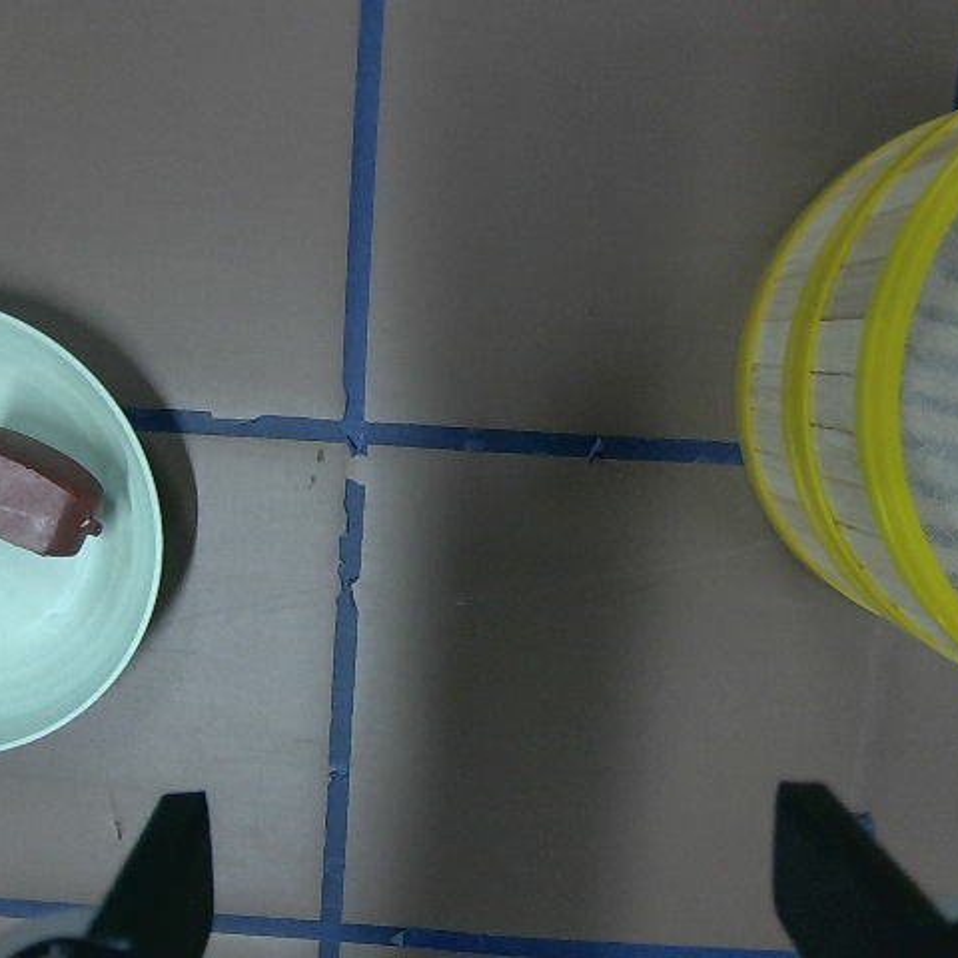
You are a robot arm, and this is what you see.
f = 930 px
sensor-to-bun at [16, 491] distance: 14.6 inches
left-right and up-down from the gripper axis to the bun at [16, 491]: 6.8 inches left / 1.2 inches up
